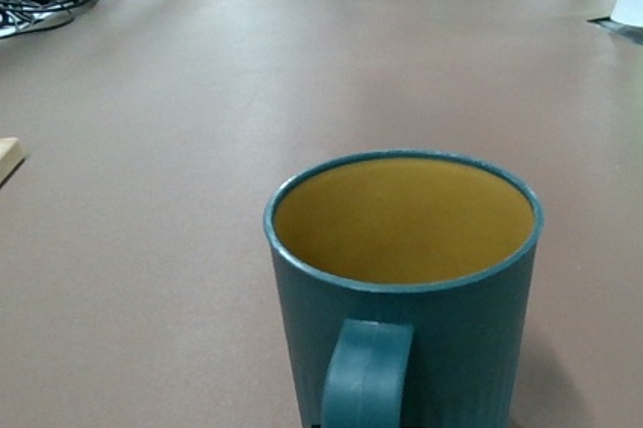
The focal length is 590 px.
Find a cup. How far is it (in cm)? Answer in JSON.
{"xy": [403, 248], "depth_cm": 22.2}
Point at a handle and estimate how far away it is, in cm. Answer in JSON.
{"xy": [370, 361], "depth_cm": 13.9}
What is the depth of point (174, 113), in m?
0.585
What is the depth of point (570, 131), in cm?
50.0
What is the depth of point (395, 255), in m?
0.223
